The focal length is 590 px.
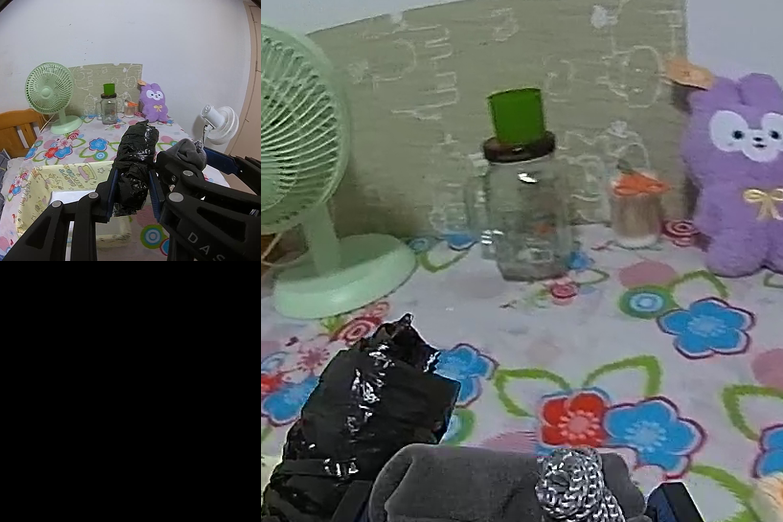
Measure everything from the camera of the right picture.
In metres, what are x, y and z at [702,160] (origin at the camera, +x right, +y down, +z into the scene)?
(0.182, -0.106, 0.580)

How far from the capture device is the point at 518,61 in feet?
2.133

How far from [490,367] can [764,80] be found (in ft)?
1.409

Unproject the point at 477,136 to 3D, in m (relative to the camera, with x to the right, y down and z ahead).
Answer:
(-0.052, -0.150, 0.697)

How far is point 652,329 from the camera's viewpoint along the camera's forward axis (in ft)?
1.636

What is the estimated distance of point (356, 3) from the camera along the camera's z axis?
635 millimetres

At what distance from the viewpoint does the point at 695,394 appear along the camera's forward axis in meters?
0.414

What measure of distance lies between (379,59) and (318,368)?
371 mm

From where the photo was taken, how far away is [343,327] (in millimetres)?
580

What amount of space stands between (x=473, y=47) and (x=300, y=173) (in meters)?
0.259

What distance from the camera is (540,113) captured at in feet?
1.812

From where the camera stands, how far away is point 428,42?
650 millimetres

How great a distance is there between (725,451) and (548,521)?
305 millimetres

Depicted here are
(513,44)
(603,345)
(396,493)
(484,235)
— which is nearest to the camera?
(396,493)

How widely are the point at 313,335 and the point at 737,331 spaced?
0.410 meters

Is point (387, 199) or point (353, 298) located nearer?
point (353, 298)

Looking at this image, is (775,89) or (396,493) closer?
(396,493)

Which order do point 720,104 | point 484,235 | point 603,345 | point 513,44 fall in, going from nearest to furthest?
1. point 603,345
2. point 720,104
3. point 513,44
4. point 484,235

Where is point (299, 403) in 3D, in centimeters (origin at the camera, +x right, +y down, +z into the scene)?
(-19.2, 11.9, 47.2)

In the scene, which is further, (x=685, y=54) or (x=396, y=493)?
(x=685, y=54)

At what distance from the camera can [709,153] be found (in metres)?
0.574

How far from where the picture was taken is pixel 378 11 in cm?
63.8

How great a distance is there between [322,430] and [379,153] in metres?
0.627
